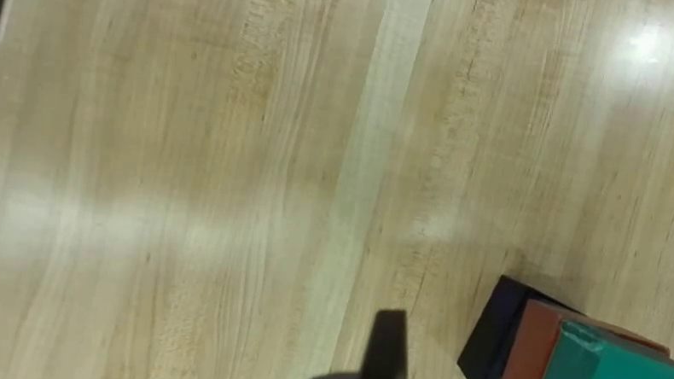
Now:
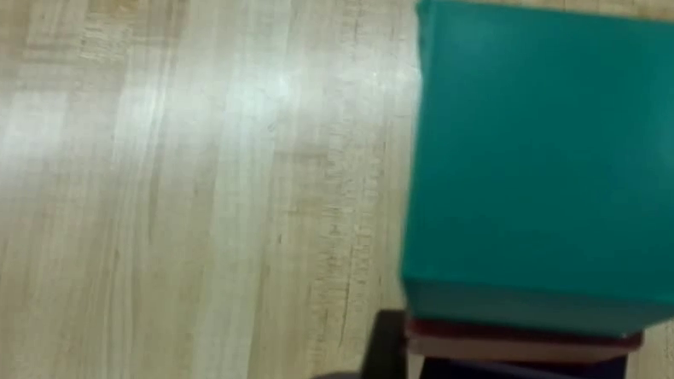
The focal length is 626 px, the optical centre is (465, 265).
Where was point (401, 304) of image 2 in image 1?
[458, 296]
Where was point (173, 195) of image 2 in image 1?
[305, 178]
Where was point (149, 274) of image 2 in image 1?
[280, 236]
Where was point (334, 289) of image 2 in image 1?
[413, 275]
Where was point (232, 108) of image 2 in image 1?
[360, 114]
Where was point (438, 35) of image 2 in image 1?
[607, 371]
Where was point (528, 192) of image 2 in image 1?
out of view
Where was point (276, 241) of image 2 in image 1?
[378, 230]
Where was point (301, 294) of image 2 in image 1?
[389, 275]
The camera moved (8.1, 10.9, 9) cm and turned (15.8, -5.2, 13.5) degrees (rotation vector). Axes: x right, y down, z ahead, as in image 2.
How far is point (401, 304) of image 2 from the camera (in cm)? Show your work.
Match in image 1: (458, 296)
Lens distortion: small
Without the rotation = (458, 296) rotated by (-15.8, 5.2, -13.5) degrees = (545, 469)
Disparity in y = 469 - 304 = 165 px
Pixels from centre = 469 - 265 = 204 px
Depth = (focal length · move down - pixels from centre · move ahead) / disparity = (626 · 10.9 - 204 · 9) / 165 = (6823.4 - 1836) / 165 = 4987.4 / 165 = 30.2 cm
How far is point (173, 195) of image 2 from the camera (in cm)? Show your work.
Match in image 1: (305, 178)
Lens distortion: small
Without the rotation = (305, 178) rotated by (-15.8, 5.2, -13.5) degrees = (368, 383)
Disparity in x = 368 - 173 = 195 px
Pixels from centre = 368 - 465 = -97 px
Depth = (focal length · move right - pixels from centre · move ahead) / disparity = (626 · 8.1 - (-97) · 9) / 195 = (5070.6 - (-873)) / 195 = 5943.6 / 195 = 30.5 cm
